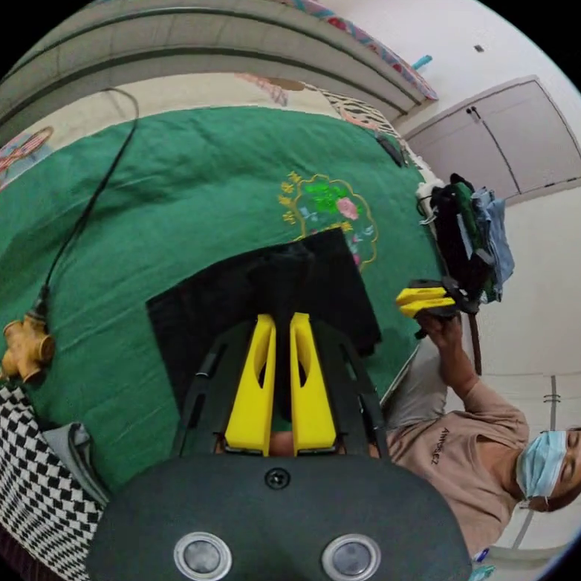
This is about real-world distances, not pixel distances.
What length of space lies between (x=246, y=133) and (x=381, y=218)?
15.66 inches

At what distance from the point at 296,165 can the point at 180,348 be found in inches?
16.40

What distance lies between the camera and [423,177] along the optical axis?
0.828 m

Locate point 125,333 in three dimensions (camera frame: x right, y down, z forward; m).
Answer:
(-0.208, 0.048, 0.210)

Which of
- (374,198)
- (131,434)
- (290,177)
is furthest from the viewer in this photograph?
(374,198)

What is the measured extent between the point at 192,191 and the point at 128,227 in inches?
4.58

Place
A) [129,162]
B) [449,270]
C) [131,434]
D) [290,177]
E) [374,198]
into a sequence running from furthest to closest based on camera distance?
[449,270]
[374,198]
[290,177]
[129,162]
[131,434]

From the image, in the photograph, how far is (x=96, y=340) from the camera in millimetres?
189

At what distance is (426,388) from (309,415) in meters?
0.625

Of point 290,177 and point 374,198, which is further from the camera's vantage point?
point 374,198

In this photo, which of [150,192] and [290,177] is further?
[290,177]

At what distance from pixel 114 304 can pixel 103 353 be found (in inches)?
2.51

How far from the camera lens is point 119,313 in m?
0.212

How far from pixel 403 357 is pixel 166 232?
57.6 centimetres

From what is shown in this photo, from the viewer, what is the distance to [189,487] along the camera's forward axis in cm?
3.4

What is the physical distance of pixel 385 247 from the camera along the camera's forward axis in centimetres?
51.7

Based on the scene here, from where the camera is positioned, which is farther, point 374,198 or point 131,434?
point 374,198

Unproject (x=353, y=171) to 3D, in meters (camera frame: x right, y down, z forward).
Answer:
(0.173, -0.329, 0.522)

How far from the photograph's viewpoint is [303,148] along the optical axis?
1.419ft

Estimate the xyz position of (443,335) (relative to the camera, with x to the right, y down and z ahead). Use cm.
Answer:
(30.1, 7.9, 34.3)

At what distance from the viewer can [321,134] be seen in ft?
1.574

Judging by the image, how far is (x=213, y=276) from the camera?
0.911 feet

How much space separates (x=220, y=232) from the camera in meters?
0.305
